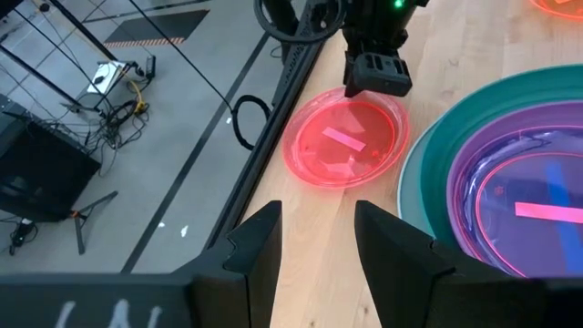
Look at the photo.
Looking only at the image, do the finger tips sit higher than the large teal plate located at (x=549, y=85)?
no
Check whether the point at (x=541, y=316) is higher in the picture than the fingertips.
no
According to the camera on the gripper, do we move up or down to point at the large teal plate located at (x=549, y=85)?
up
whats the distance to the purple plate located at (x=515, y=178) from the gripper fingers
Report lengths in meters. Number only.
0.233
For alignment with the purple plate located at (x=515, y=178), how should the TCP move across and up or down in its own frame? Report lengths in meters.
0.182 right, 0.040 down
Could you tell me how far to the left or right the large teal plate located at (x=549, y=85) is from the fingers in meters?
0.234 right
